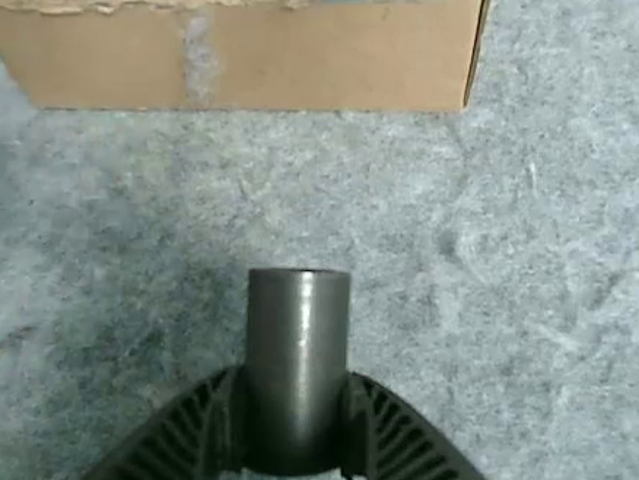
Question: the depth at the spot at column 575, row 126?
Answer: Around 21.5 cm.

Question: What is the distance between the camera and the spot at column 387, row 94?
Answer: Around 21.6 cm.

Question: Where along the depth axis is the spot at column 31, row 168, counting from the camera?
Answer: Around 22.5 cm.

